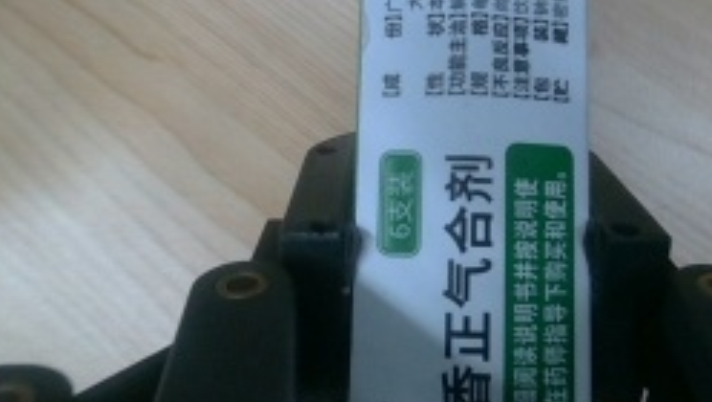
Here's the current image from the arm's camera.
Distance of pixel (x=27, y=323) from the lens? Give it in centimetres. 21 centimetres
How much distance separates the camera from pixel (x=391, y=340)? Give it in centimetres. 8 centimetres
Which has the larger depth value, pixel (x=185, y=122) or pixel (x=391, y=337)? pixel (x=185, y=122)
Does pixel (x=624, y=67) or pixel (x=331, y=311) sit farther from the camera? pixel (x=624, y=67)
